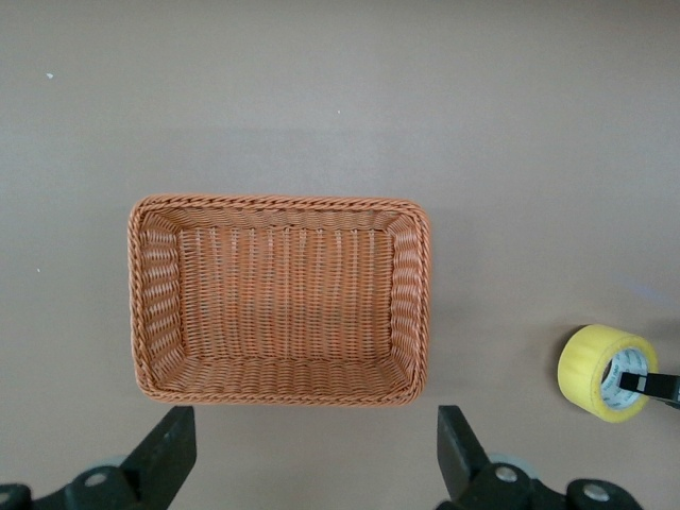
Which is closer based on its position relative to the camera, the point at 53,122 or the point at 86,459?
the point at 53,122

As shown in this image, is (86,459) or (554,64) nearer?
(554,64)

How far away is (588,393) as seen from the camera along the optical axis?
1.598 ft

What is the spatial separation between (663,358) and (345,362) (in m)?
0.429

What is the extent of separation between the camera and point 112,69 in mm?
501

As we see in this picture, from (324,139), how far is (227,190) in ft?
0.450

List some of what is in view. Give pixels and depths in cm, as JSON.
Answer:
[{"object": "brown basket", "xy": [278, 301], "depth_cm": 52.7}, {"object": "tape", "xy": [609, 371], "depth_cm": 51.6}]

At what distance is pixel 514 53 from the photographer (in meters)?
0.506

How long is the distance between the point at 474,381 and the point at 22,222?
61.8 centimetres

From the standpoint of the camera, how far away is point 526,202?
0.524 metres

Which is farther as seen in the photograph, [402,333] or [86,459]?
[86,459]

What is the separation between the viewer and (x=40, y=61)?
499mm

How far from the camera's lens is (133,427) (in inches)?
21.40

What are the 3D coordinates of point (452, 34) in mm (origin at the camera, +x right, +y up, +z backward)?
(134, 277, -503)

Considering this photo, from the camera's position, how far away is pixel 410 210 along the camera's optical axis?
46.1cm

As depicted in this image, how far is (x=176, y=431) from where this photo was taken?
0.135 m

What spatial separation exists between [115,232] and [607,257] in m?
0.635

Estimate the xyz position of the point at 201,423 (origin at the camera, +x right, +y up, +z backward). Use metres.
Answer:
(-0.189, -0.218, -0.544)
